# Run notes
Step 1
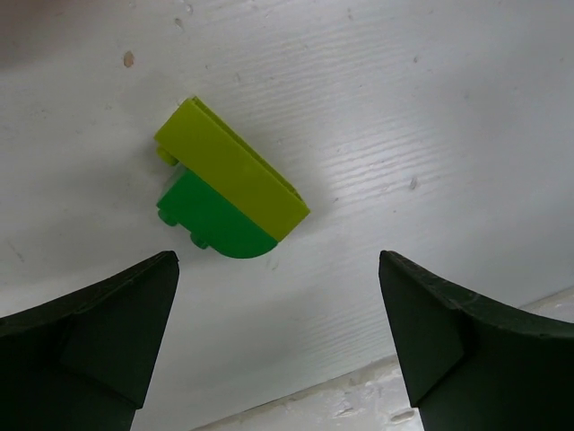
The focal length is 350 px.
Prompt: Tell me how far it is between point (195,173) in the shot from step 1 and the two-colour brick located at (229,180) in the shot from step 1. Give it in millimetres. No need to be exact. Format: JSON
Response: {"estimate_mm": 13}

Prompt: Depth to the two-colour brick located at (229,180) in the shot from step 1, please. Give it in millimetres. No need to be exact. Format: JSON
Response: {"estimate_mm": 133}

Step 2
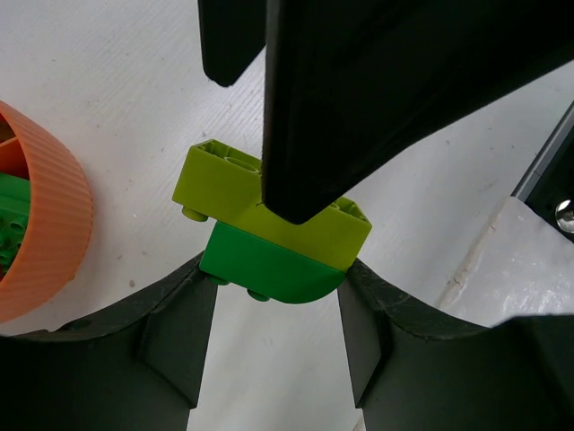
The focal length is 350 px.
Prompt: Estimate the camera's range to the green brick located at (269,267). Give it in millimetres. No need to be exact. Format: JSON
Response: {"estimate_mm": 119}

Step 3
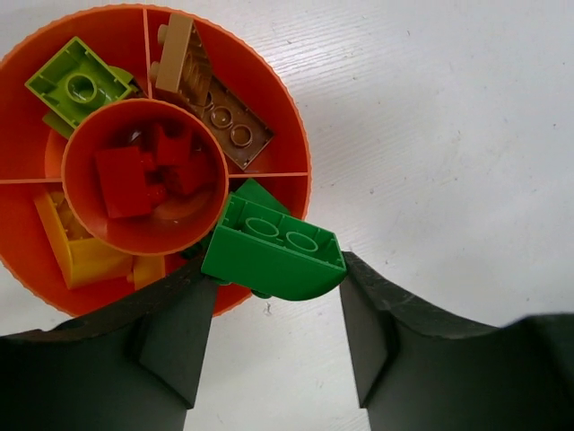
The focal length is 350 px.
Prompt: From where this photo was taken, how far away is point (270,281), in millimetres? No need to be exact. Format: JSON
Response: {"estimate_mm": 124}

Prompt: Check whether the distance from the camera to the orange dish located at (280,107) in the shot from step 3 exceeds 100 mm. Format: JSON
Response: {"estimate": true}

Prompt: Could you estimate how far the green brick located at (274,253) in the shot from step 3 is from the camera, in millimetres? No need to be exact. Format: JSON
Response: {"estimate_mm": 117}

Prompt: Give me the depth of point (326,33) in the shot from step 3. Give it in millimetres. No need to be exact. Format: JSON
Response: {"estimate_mm": 265}

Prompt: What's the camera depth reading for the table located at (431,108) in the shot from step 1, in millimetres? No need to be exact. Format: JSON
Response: {"estimate_mm": 170}

